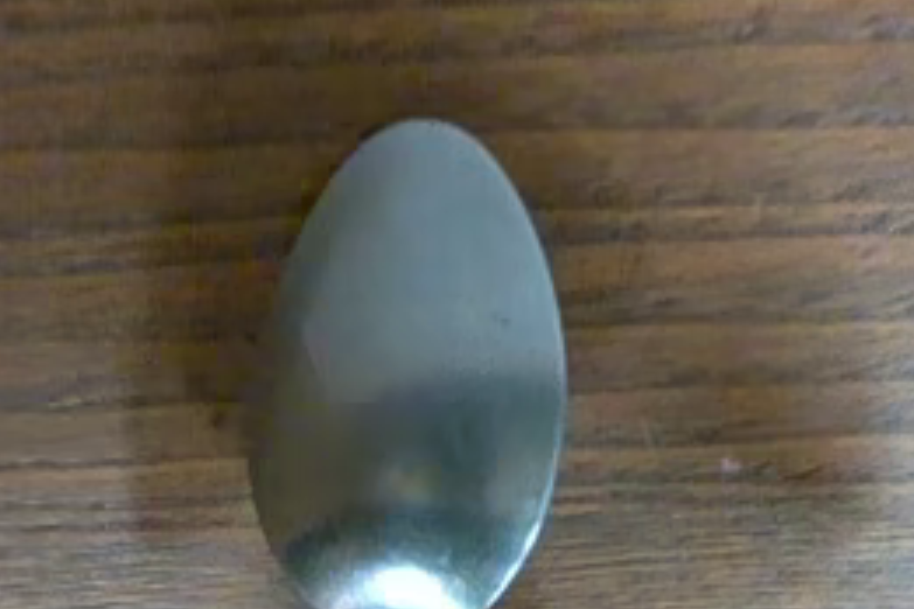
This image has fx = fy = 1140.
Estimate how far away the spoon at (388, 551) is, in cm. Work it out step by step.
Physical span: about 2.2 cm
Endpoints: (268, 538), (518, 565)
Apparent span = sqrt((518 - 268)^2 + (565 - 538)^2) = 251 px
Depth = focal length * physical span / apparent span = 1140 * 2.2 / 251 = 10.0 cm
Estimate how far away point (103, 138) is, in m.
0.10
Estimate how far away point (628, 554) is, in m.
0.12
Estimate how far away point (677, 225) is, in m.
0.11
